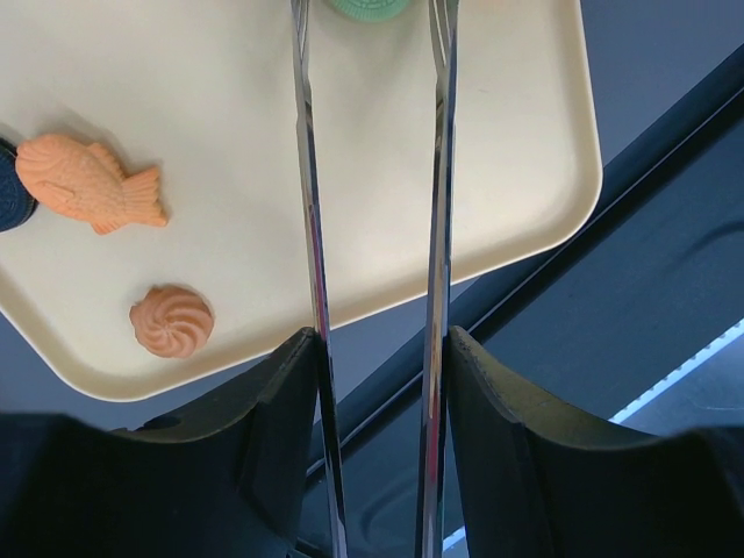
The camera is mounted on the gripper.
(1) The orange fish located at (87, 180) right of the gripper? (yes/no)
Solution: No.
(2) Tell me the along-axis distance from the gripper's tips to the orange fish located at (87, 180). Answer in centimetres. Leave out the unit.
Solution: 8.1
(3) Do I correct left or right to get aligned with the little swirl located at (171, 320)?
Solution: left
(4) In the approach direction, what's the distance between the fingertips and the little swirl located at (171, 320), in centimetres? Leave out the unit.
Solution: 5.5
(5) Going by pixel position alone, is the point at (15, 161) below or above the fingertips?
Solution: Above.
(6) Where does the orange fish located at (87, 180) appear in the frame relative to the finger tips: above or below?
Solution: Above.
